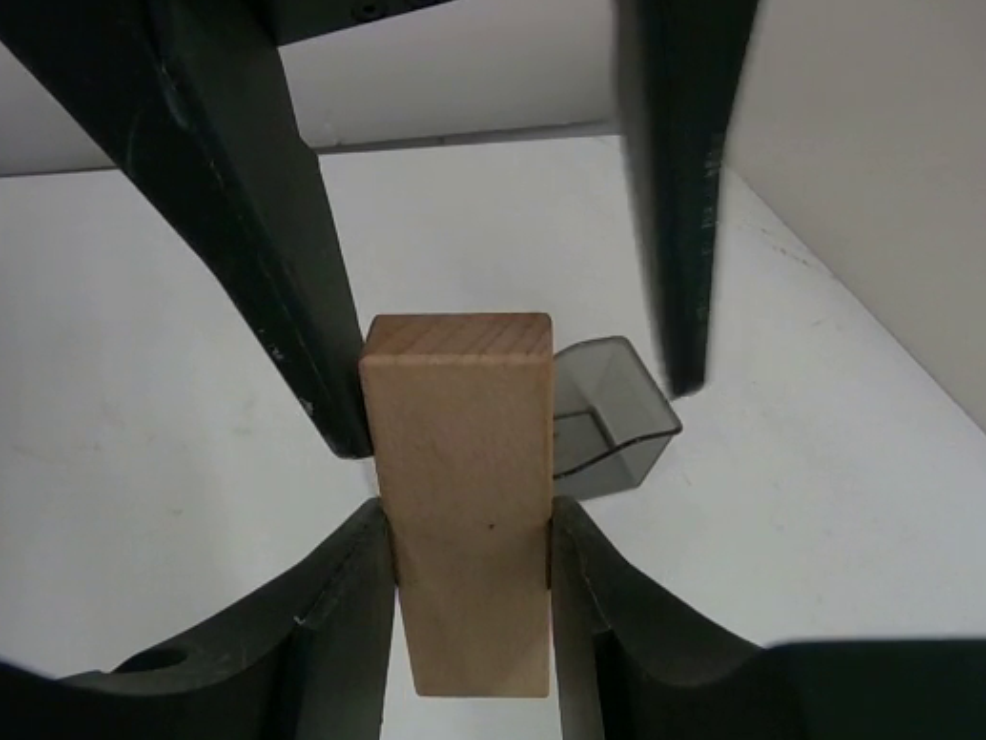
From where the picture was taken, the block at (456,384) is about 12.2 cm away.
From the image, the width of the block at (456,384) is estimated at 3.0 cm.
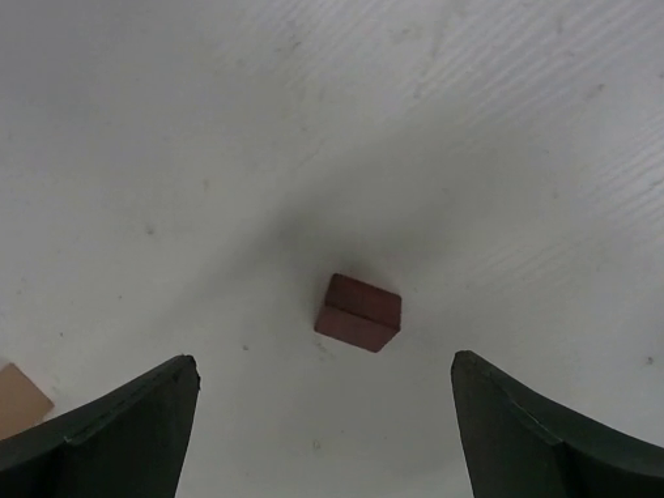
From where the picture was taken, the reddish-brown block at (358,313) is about 19.1 cm away.
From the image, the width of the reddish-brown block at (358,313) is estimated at 2.9 cm.
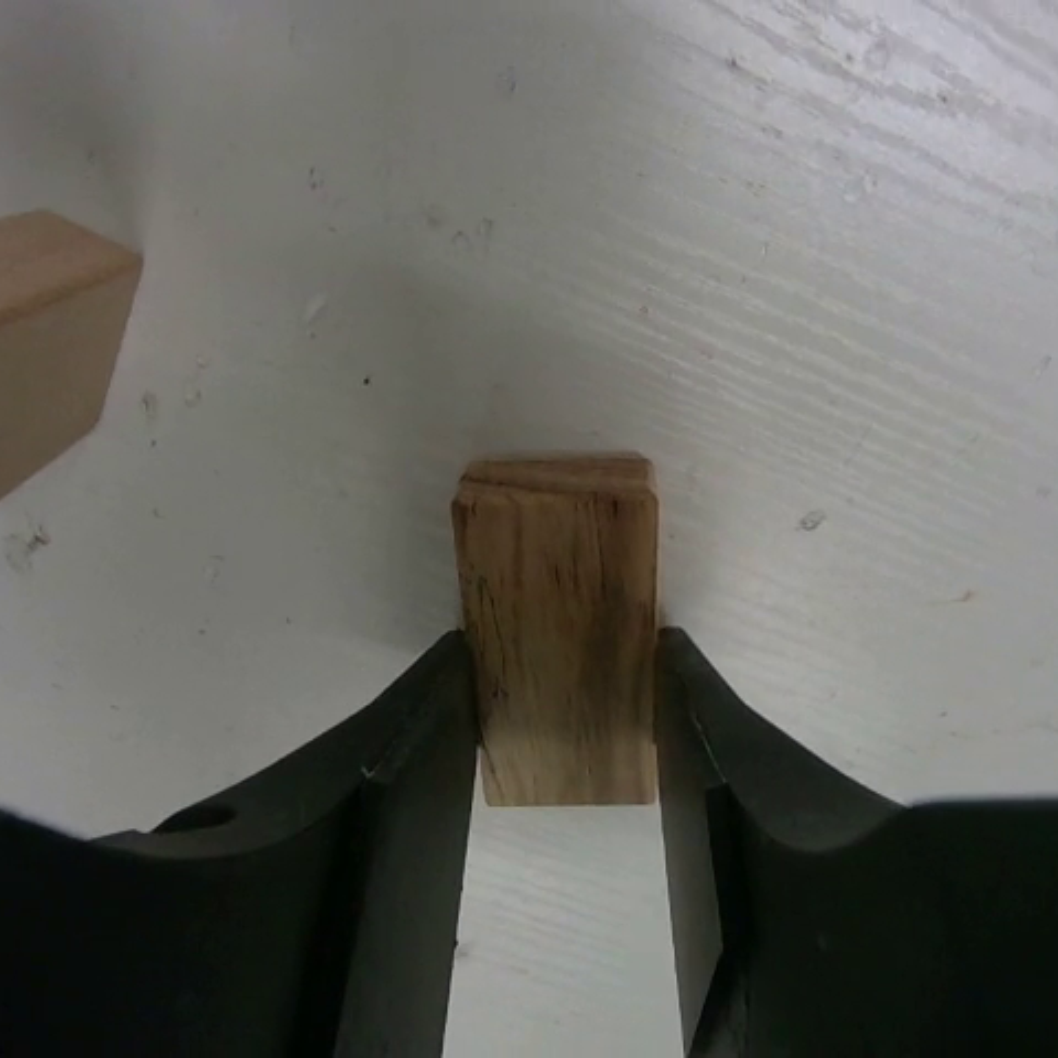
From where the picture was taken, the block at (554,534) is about 12.6 cm away.
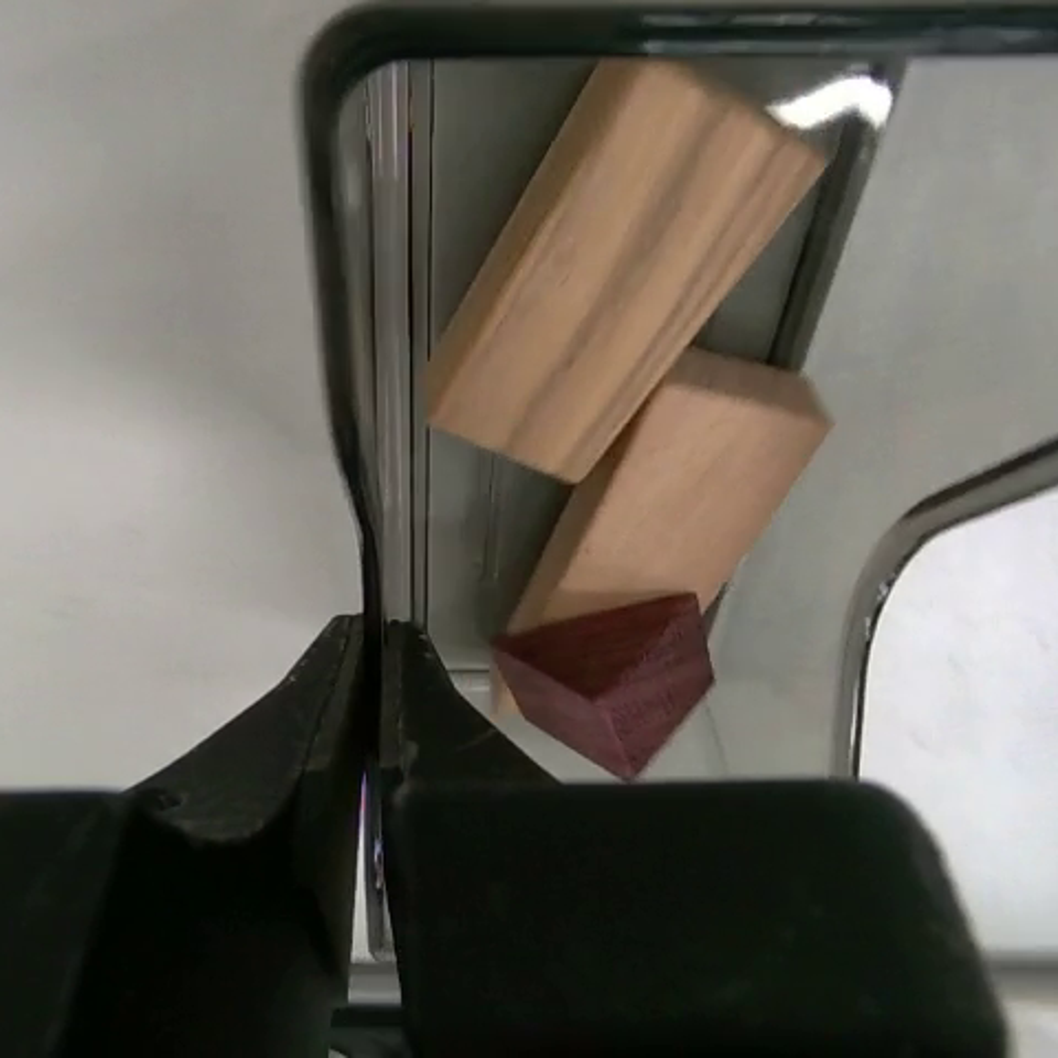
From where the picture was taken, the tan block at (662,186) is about 11.1 cm away.
